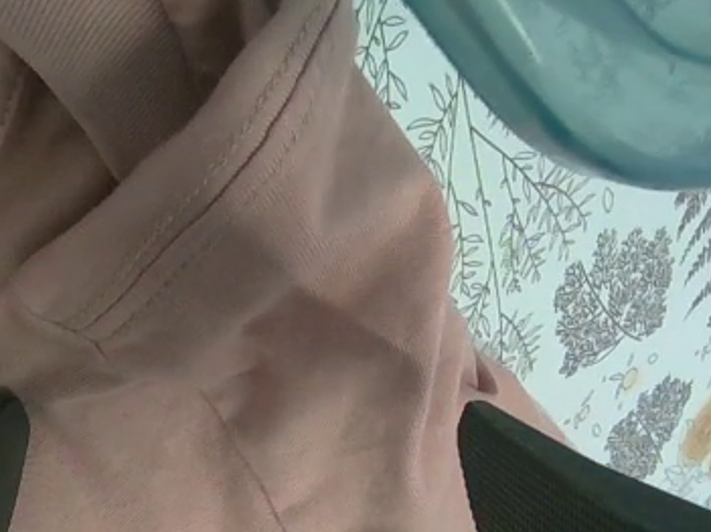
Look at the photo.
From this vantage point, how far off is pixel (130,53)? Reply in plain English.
Somewhere near 11.8cm.

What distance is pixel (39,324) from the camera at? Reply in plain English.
Roughly 12.0cm from the viewpoint.

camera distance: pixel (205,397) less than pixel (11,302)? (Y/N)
N

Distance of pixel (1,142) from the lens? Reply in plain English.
Looks like 11.7cm.

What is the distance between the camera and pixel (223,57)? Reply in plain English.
Roughly 12.7cm.

